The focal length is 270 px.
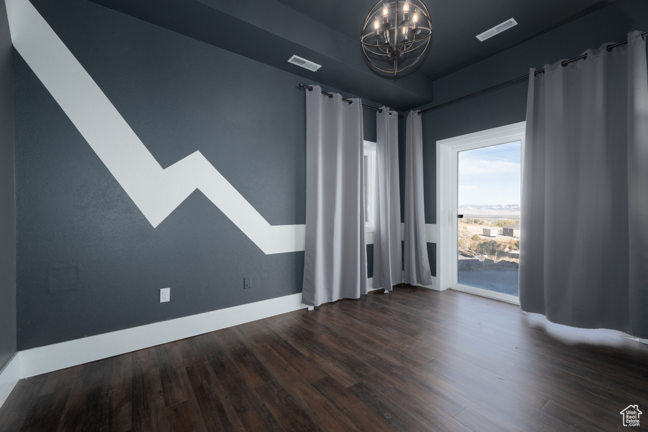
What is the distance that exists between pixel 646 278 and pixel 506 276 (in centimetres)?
129

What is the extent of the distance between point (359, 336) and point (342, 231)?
4.38 ft

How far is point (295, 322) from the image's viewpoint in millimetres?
2715

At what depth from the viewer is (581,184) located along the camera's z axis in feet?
8.05

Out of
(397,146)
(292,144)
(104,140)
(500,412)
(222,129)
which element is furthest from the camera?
(397,146)

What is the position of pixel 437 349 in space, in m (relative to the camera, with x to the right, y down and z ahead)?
(0.91, 1.07, 2.16)

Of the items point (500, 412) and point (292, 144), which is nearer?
point (500, 412)

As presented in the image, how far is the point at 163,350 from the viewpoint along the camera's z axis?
2164 mm

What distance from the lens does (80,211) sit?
6.52ft

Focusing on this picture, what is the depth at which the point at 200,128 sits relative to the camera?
2482mm

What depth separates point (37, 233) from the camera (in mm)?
1854

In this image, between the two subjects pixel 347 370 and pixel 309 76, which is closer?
pixel 347 370

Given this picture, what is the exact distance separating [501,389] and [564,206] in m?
1.88

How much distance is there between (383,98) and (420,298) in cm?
274

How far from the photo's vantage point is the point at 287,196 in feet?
9.93

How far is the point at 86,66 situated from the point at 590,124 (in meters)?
4.21

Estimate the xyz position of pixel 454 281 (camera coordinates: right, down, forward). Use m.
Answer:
(1.86, 0.94, 3.84)

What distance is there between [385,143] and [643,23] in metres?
2.44

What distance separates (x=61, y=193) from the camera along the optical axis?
1925 mm

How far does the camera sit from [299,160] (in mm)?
3117

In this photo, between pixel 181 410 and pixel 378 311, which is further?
pixel 378 311

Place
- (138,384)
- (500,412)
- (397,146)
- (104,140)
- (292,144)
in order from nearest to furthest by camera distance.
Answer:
(500,412)
(138,384)
(104,140)
(292,144)
(397,146)

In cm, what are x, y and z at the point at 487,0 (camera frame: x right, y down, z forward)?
(145, -191, 239)
